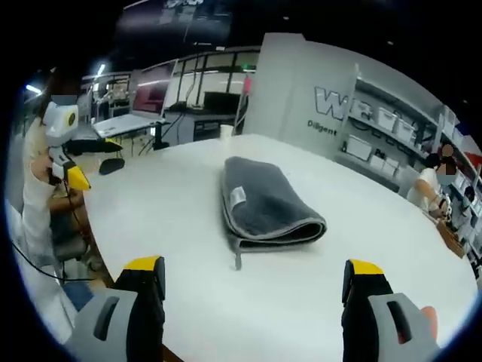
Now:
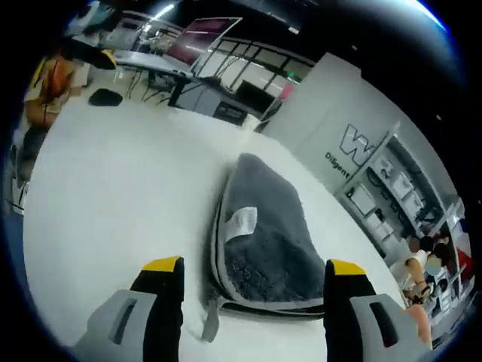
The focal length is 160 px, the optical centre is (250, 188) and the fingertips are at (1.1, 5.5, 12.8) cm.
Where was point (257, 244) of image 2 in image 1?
[251, 206]
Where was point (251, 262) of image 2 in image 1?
[250, 215]
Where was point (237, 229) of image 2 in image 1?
[234, 201]
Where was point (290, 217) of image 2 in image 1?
[275, 185]
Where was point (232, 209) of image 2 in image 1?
[229, 194]
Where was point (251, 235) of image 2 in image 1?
[244, 202]
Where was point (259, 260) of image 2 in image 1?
[255, 214]
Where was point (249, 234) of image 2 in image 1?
[243, 201]
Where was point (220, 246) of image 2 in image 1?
[229, 213]
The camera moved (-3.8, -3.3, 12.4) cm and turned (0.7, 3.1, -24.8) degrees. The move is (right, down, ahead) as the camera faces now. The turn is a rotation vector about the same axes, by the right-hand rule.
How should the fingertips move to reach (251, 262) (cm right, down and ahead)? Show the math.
Same point in image 1: (250, 215)
Lens distortion: too large to triangulate
Depth by eye ~ 15.1 cm
Right of the camera ~ 0.2 cm
Down from the camera ~ 7.5 cm
Offset = (right, down, depth) - fingertips = (0.2, 7.5, 15.1) - (1.1, 5.5, 12.8) = (-0.9, 2.0, 2.3) cm
Between the fingers? no
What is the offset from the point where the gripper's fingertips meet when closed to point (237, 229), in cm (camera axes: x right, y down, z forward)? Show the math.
Same point in image 1: (234, 201)
Lens distortion: small
Without the rotation = (234, 201) rotated by (-0.7, -3.1, 24.8) degrees = (221, 193)
Disparity in y = 193 - 229 = -36 px
Pixels from centre = 193 - 188 = 5 px
Depth = (focal length * move down - pixels from centre * move ahead) / disparity = (160 * (-3.3) - 5 * 12.4) / (-36) = (-528 - 62) / (-36) = -590 / (-36) = 16.4 cm
Right of the camera ~ -1.3 cm
Down from the camera ~ 4.4 cm
Offset = (right, down, depth) - fingertips = (-1.3, 4.4, 16.4) - (1.1, 5.5, 12.8) = (-2.4, -1.1, 3.6) cm
Between the fingers? no
